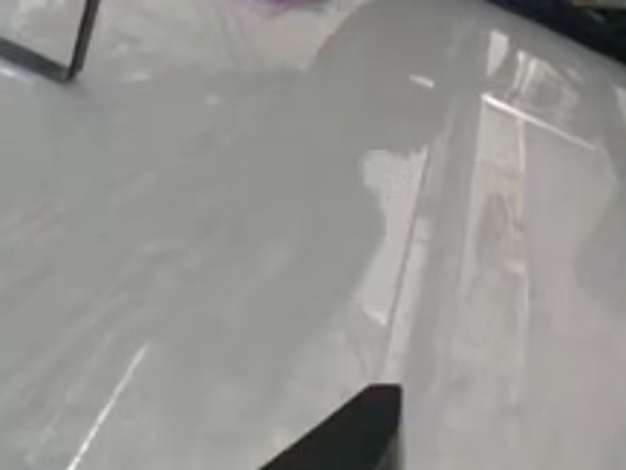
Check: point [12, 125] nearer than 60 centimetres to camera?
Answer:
yes
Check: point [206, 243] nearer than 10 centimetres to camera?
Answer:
no
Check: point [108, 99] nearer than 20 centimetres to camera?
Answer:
no
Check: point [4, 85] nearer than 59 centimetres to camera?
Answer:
yes
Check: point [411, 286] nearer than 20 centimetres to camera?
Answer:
no
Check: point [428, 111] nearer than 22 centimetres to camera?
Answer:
no
